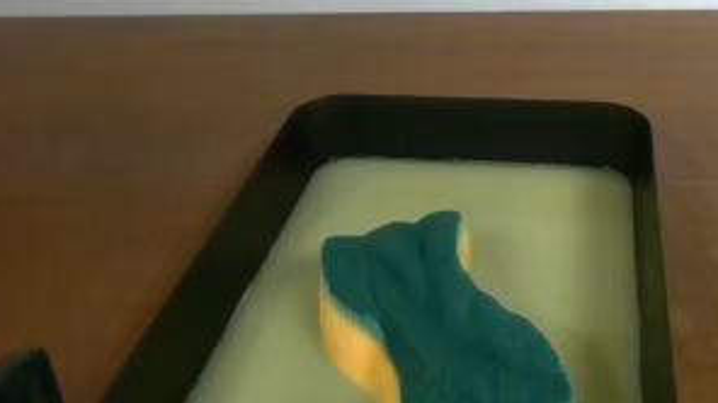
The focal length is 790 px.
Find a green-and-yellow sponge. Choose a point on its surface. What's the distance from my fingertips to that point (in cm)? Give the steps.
Where the fingertips would meet: at (448, 385), depth ≈ 9.5 cm
Green-and-yellow sponge: at (457, 362), depth ≈ 27.5 cm
Ahead = object depth − fingertip depth = 27.5 − 9.5 = 18.0 cm
Right of the fingertips ≈ 0.1 cm
Down from the fingertips ≈ 5.6 cm
Total distance = √(ahead² + right² + down²) = √(18.0² + 0.1² + 5.6²) = 18.9 cm
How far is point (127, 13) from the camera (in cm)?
68.4
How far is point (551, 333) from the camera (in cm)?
32.3
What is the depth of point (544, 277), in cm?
35.3
